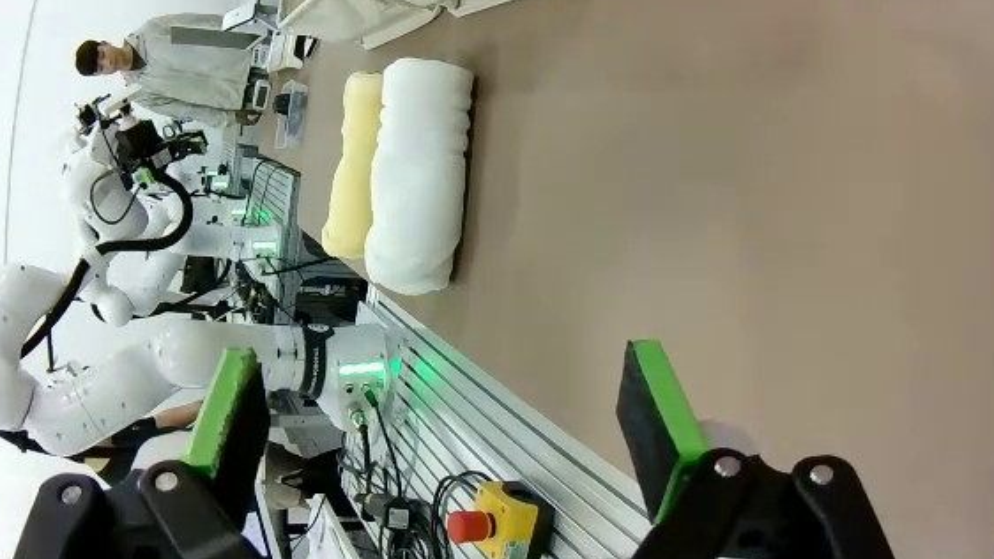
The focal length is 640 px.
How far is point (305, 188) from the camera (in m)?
1.17
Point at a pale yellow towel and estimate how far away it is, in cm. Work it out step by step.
Pixel: (349, 209)
Edge pixels: (342, 257), (371, 72)
Size in pixels = sqrt((371 - 342)^2 + (257 - 72)^2) = 187 px
Actual size: about 20.8 cm
Depth = focal length * actual size / size in pixels = 640 * 20.8 / 187 = 71.2 cm
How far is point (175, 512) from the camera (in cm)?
8.4
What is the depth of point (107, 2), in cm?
459.9
